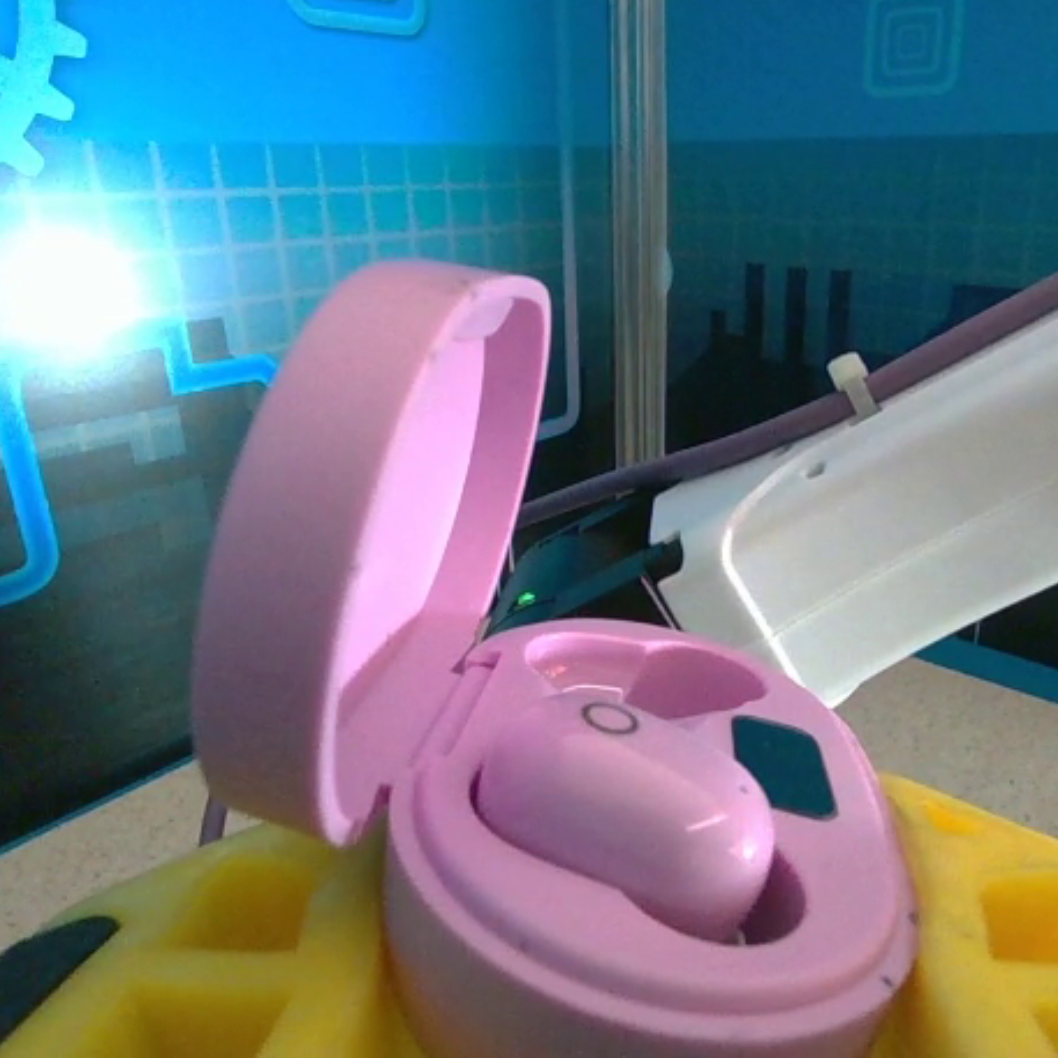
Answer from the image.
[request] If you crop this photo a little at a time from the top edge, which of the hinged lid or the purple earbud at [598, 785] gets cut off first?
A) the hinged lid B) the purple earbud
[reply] A)
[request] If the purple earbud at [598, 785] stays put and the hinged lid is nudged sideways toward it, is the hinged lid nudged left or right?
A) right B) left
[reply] A)
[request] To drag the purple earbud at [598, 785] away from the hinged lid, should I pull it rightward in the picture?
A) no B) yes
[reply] B)
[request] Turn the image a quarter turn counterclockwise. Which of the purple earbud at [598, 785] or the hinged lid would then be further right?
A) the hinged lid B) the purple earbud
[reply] B)
